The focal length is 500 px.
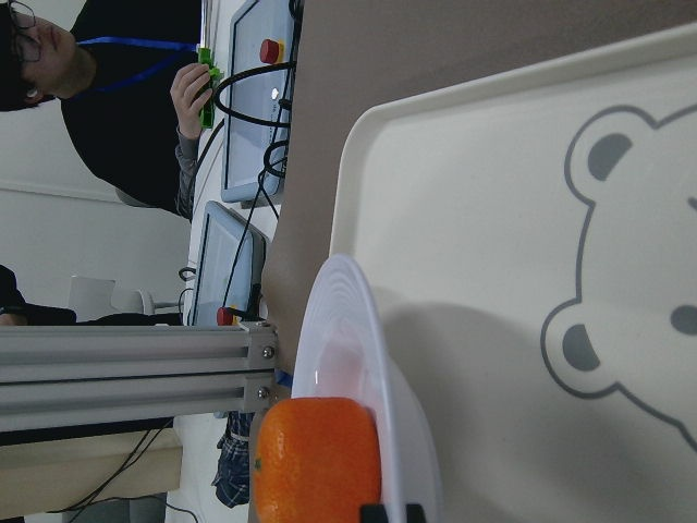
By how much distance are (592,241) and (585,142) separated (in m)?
0.037

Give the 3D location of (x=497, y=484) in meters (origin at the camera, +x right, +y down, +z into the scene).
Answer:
(0.062, 0.094, 0.210)

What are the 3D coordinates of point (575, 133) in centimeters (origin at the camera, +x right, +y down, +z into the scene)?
(8.5, -4.8, 19.1)

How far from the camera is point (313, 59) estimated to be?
38.6cm

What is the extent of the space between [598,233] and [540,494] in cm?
10.1

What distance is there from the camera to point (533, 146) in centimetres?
20.7

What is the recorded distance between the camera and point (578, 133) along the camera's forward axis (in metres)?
0.190

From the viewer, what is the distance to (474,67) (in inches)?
9.49

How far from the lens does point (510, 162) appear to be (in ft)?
0.709

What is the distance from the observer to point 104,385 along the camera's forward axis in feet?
1.112

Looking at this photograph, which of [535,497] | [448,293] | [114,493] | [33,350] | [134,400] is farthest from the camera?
[114,493]

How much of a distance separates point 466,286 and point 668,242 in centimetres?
8.9

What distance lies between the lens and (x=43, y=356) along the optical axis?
1.055ft

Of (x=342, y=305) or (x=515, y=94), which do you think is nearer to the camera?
(x=515, y=94)

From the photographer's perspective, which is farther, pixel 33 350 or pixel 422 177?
pixel 33 350

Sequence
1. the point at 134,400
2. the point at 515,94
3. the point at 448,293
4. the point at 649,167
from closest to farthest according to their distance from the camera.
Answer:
the point at 649,167
the point at 515,94
the point at 448,293
the point at 134,400

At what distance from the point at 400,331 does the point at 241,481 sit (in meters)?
0.481

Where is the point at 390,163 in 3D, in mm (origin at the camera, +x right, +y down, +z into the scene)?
(23, -55, 290)

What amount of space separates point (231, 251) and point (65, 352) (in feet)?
1.391

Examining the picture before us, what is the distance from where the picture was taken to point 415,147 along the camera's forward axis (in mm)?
272

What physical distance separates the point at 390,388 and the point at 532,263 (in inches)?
3.65

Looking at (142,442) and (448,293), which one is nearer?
(448,293)

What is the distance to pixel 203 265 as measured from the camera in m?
0.867
